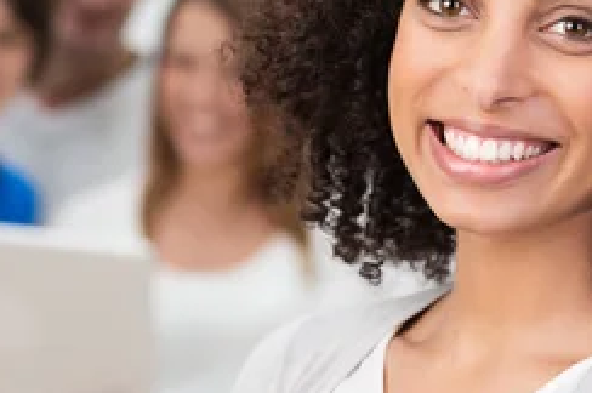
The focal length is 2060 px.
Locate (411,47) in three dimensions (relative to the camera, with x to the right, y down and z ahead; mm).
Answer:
(75, -97, 1339)

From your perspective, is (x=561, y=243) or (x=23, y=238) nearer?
(x=561, y=243)

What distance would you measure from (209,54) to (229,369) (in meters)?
0.40

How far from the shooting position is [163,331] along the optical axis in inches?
103

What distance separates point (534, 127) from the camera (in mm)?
1288

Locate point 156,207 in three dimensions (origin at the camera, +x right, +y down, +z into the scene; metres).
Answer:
(-0.18, 0.01, 2.68)

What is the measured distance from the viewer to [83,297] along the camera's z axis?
2.44 m

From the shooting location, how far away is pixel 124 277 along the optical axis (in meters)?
2.39

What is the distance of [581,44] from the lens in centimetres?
128

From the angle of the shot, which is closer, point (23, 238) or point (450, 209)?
point (450, 209)

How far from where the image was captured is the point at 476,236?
1.40 metres

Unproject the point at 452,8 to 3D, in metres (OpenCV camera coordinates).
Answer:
(0.10, -0.12, 1.33)

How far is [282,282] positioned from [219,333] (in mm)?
102

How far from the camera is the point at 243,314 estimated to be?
2571mm

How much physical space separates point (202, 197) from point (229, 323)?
7.4 inches

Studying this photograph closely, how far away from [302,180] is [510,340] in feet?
0.88

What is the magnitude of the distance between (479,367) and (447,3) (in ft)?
0.80

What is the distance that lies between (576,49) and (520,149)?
2.8 inches

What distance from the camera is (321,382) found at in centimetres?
146

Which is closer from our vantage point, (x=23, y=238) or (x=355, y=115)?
(x=355, y=115)

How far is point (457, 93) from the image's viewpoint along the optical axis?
4.28 feet
